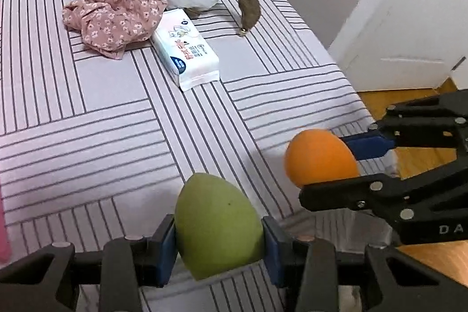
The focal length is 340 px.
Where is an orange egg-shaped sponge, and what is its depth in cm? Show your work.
Pixel: (315, 157)
Edge pixels: (314, 128), (323, 181)
Size in the image = √((323 − 314)² + (181 − 128)²) = 54 px
Real size ≈ 3.3 cm
Depth = focal length × real size ÷ size in the image = 340 × 3.3 ÷ 54 = 20.8 cm
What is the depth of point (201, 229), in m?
0.131
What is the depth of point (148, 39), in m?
0.314
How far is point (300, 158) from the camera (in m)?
0.193
